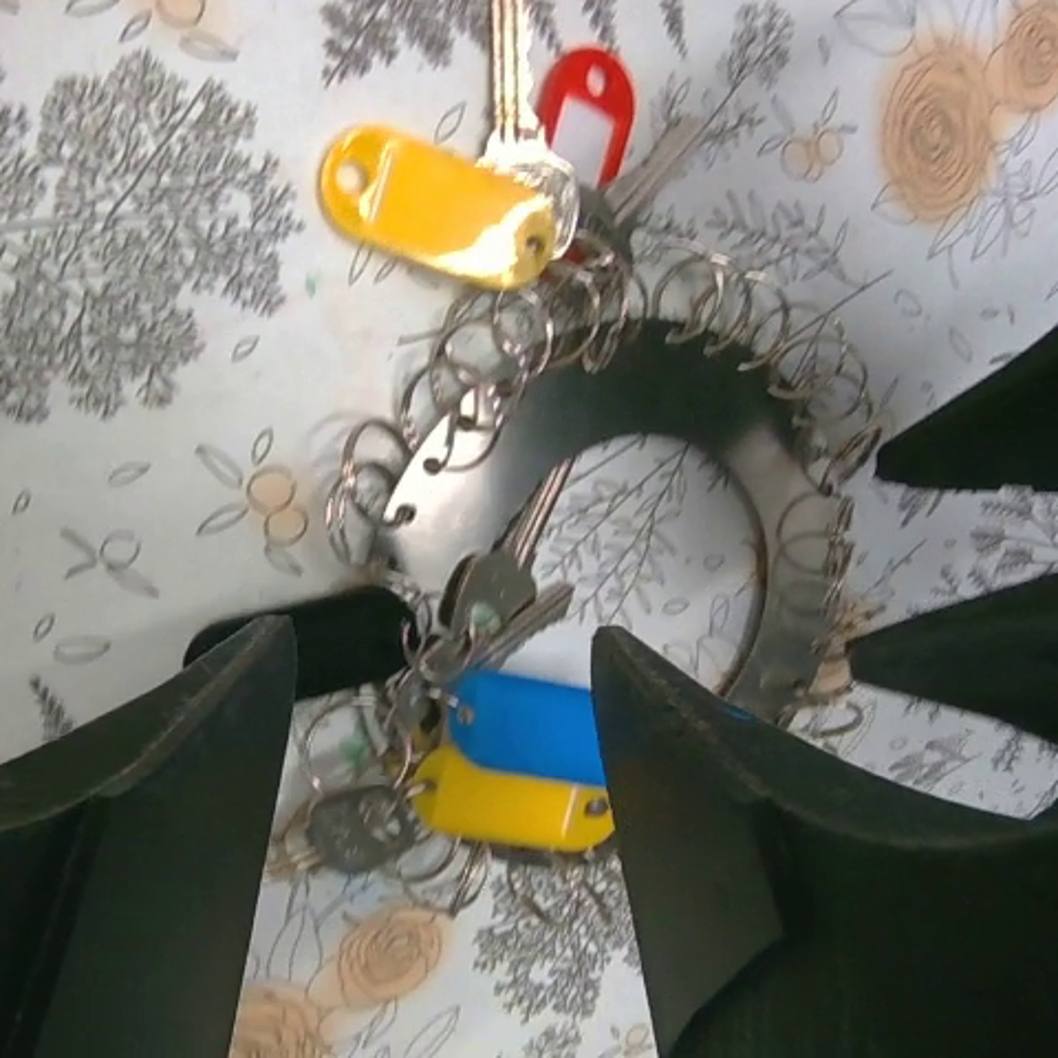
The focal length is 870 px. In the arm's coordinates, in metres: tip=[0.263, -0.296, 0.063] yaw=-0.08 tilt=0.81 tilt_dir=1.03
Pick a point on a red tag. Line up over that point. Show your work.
Red tag: at (585, 100)
Spot straight below the gripper: (374, 598)
Offset right in the image ≈ 0.050 m
Offset up in the image ≈ 0.104 m
Image right, in the arm's axes = (cos(yaw), sin(yaw)) = (cos(-0.08), sin(-0.08)) = (0.997, -0.080)
Image up, in the arm's axes = (-sin(yaw), cos(yaw)) = (0.080, 0.997)
Move = offset right × image right + offset up × image up = 0.050 × (0.997, -0.080) + 0.104 × (0.080, 0.997) = (0.058, 0.100) m
Goal = tip + move = (0.263, -0.296) + (0.058, 0.100) = (0.321, -0.196) m
Distance to move = √(0.058² + 0.100²) = 0.116 m
Lined up before moving (within 0.02 m)? 0.116 ≥ 0.02, so no
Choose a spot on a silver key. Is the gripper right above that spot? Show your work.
Silver key: at (516, 148)
Spot straight below the gripper: (374, 598)
Offset right in the image ≈ 0.034 m
Offset up in the image ≈ 0.093 m
Image right, in the arm's axes = (cos(yaw), sin(yaw)) = (cos(-0.08), sin(-0.08)) = (0.997, -0.080)
Image up, in the arm's axes = (-sin(yaw), cos(yaw)) = (0.080, 0.997)
Move = offset right × image right + offset up × image up = 0.034 × (0.997, -0.080) + 0.093 × (0.080, 0.997) = (0.041, 0.090) m
Goal = tip + move = (0.263, -0.296) + (0.041, 0.090) = (0.304, -0.206) m
Distance to move = √(0.041² + 0.090²) = 0.099 m
Lined up (within 0.02 m)? 0.099 ≥ 0.02, so no
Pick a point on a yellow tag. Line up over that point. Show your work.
Yellow tag: at (404, 197)
Spot straight below the gripper: (374, 598)
Offset right in the image ≈ 0.007 m
Offset up in the image ≈ 0.080 m
Image right, in the arm's axes = (cos(yaw), sin(yaw)) = (cos(-0.08), sin(-0.08)) = (0.997, -0.080)
Image up, in the arm's axes = (-sin(yaw), cos(yaw)) = (0.080, 0.997)
Move = offset right × image right + offset up × image up = 0.007 × (0.997, -0.080) + 0.080 × (0.080, 0.997) = (0.013, 0.079) m
Goal = tip + move = (0.263, -0.296) + (0.013, 0.079) = (0.276, -0.217) m
Distance to move = √(0.013² + 0.079²) = 0.080 m
Lined up before moving (within 0.02 m)? 0.080 ≥ 0.02, so no
